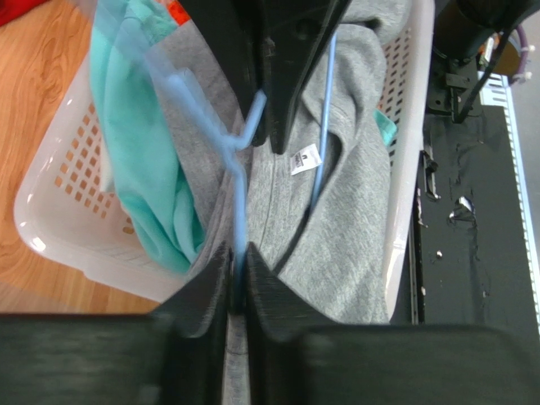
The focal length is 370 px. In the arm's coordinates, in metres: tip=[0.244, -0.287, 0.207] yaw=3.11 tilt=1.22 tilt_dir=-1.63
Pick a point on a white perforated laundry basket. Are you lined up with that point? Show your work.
White perforated laundry basket: pixel (70, 218)
Where the gripper would land, going straight down: (223, 298)
Error right in the image ≈ -0.118 m
Error up in the image ≈ 0.048 m
Image right, in the arm's axes = (cos(yaw), sin(yaw)) = (cos(3.11), sin(3.11)) = (-1.000, 0.032)
Image up, in the arm's axes = (-sin(yaw), cos(yaw)) = (-0.032, -1.000)
Move = error right × image right + error up × image up = -0.118 × (-1.000, 0.032) + 0.048 × (-0.032, -1.000) = (0.116, -0.052) m
Goal = tip + move = (0.244, -0.287) + (0.116, -0.052) = (0.360, -0.339) m
Distance to move = √(0.116² + (-0.052)²) = 0.127 m
Lined up (within 0.02 m)? 0.127 ≥ 0.02, so no
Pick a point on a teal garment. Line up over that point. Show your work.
Teal garment: pixel (153, 190)
Where the gripper would land, going straight down: (223, 298)
Error right in the image ≈ -0.052 m
Error up in the image ≈ 0.059 m
Image right, in the arm's axes = (cos(yaw), sin(yaw)) = (cos(3.11), sin(3.11)) = (-1.000, 0.032)
Image up, in the arm's axes = (-sin(yaw), cos(yaw)) = (-0.032, -1.000)
Move = error right × image right + error up × image up = -0.052 × (-1.000, 0.032) + 0.059 × (-0.032, -1.000) = (0.050, -0.061) m
Goal = tip + move = (0.244, -0.287) + (0.050, -0.061) = (0.294, -0.348) m
Distance to move = √(0.050² + (-0.061)²) = 0.079 m
Already lined up (within 0.02 m)? 0.079 ≥ 0.02, so no
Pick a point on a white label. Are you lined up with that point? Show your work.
White label: pixel (305, 161)
Where the gripper would land, going straight down: (223, 298)
Error right in the image ≈ 0.043 m
Error up in the image ≈ 0.065 m
Image right, in the arm's axes = (cos(yaw), sin(yaw)) = (cos(3.11), sin(3.11)) = (-1.000, 0.032)
Image up, in the arm's axes = (-sin(yaw), cos(yaw)) = (-0.032, -1.000)
Move = error right × image right + error up × image up = 0.043 × (-1.000, 0.032) + 0.065 × (-0.032, -1.000) = (-0.045, -0.064) m
Goal = tip + move = (0.244, -0.287) + (-0.045, -0.064) = (0.199, -0.351) m
Distance to move = √((-0.045)² + (-0.064)²) = 0.078 m
Lined up (within 0.02 m)? 0.078 ≥ 0.02, so no
